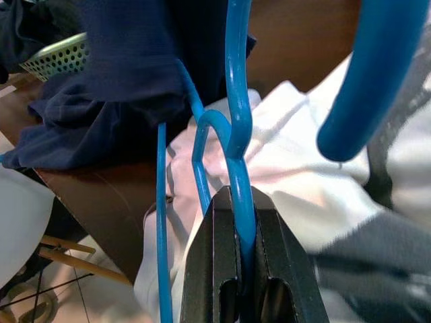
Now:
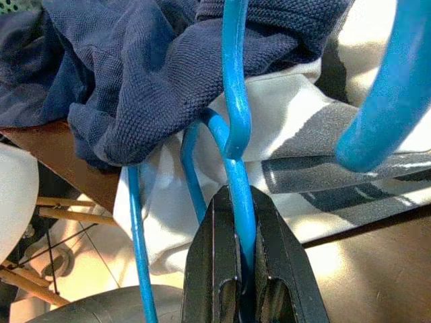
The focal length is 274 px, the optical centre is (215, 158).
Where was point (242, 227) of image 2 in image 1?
moved
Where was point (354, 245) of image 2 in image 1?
out of view
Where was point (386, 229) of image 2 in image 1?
out of view
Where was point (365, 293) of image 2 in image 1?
out of view
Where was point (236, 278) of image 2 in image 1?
on the gripper
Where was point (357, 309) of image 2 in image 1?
out of view
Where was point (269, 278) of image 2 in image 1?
on the gripper
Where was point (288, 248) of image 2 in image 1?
on the gripper
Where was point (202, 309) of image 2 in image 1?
on the gripper
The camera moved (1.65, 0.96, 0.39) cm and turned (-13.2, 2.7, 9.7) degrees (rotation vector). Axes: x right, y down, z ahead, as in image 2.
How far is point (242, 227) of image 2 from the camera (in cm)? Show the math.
In image 1: it moved, so can't triangulate
Depth by eye ≈ 7.6 cm
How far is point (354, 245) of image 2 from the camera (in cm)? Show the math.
In image 1: out of view, so can't triangulate
Depth by eye ≈ 13.8 cm
